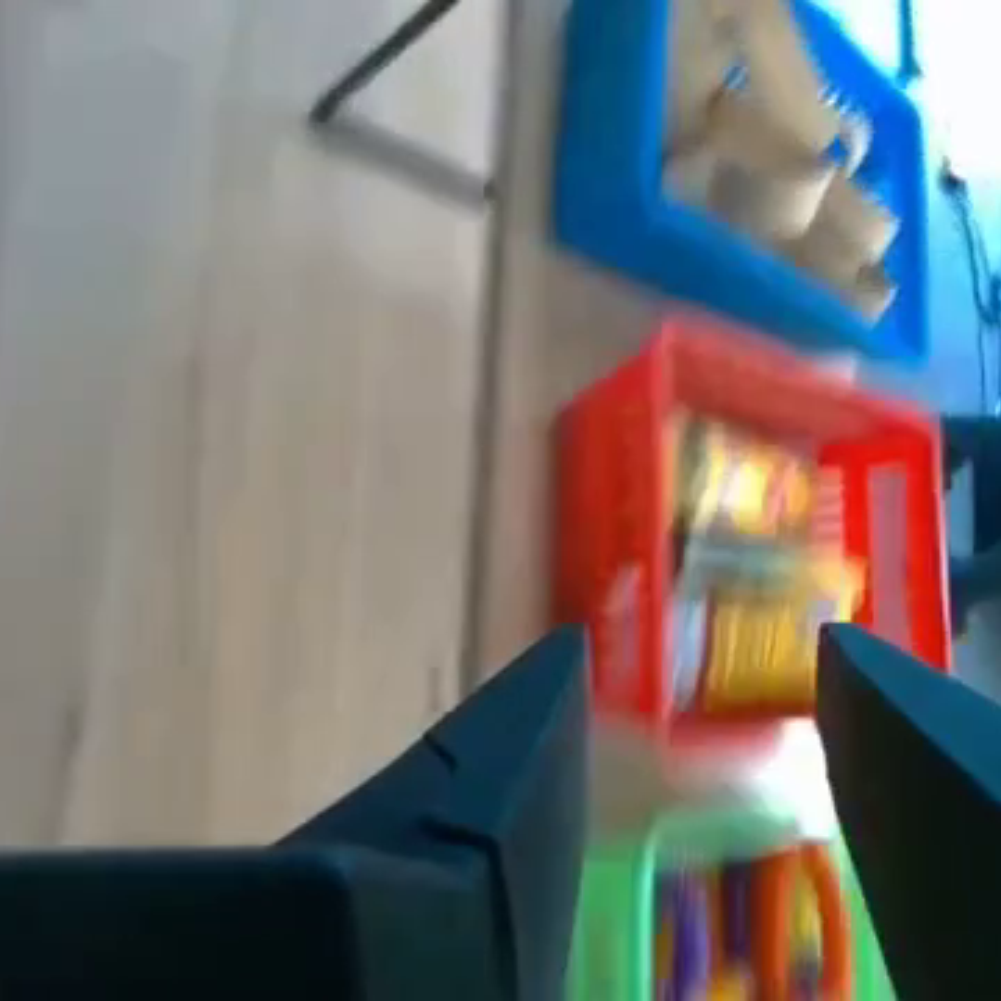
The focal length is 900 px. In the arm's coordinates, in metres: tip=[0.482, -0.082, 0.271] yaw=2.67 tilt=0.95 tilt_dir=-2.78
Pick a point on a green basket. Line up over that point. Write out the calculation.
Green basket: pixel (613, 916)
Going straight down, the gripper lands at: (106, 720)
Gap right in the image ≈ 0.103 m
Gap up in the image ≈ -0.054 m
Image right, in the arm's axes = (cos(yaw), sin(yaw)) = (cos(2.67), sin(2.67)) = (-0.891, 0.454)
Image up, in the arm's axes = (-sin(yaw), cos(yaw)) = (-0.454, -0.891)
Move = gap right * image right + gap up * image up = 0.103 * (-0.891, 0.454) + (-0.054) * (-0.454, -0.891) = (-0.067, 0.095) m
New position = tip + move = (0.482, -0.082) + (-0.067, 0.095) = (0.415, 0.013) m
Length of the move = sqrt((-0.067)^2 + 0.095^2) = 0.116 m
Lined up before the move (within 0.02 m)? 0.116 >= 0.02, so no
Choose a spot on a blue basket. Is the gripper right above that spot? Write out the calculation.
Blue basket: pixel (646, 234)
Going straight down, the gripper lands at: (106, 720)
Gap right in the image ≈ 0.087 m
Gap up in the image ≈ 0.146 m
Image right, in the arm's axes = (cos(yaw), sin(yaw)) = (cos(2.67), sin(2.67)) = (-0.891, 0.454)
Image up, in the arm's axes = (-sin(yaw), cos(yaw)) = (-0.454, -0.891)
Move = gap right * image right + gap up * image up = 0.087 * (-0.891, 0.454) + 0.146 * (-0.454, -0.891) = (-0.144, -0.091) m
New position = tip + move = (0.482, -0.082) + (-0.144, -0.091) = (0.338, -0.173) m
Length of the move = sqrt((-0.144)^2 + (-0.091)^2) = 0.170 m
Lined up (within 0.02 m)? 0.170 >= 0.02, so no
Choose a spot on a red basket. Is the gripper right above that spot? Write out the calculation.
Red basket: pixel (601, 426)
Going straight down, the gripper lands at: (106, 720)
Gap right in the image ≈ 0.083 m
Gap up in the image ≈ 0.084 m
Image right, in the arm's axes = (cos(yaw), sin(yaw)) = (cos(2.67), sin(2.67)) = (-0.891, 0.454)
Image up, in the arm's axes = (-sin(yaw), cos(yaw)) = (-0.454, -0.891)
Move = gap right * image right + gap up * image up = 0.083 * (-0.891, 0.454) + 0.084 * (-0.454, -0.891) = (-0.112, -0.037) m
New position = tip + move = (0.482, -0.082) + (-0.112, -0.037) = (0.370, -0.119) m
Length of the move = sqrt((-0.112)^2 + (-0.037)^2) = 0.118 m
Lined up (within 0.02 m)? 0.118 >= 0.02, so no
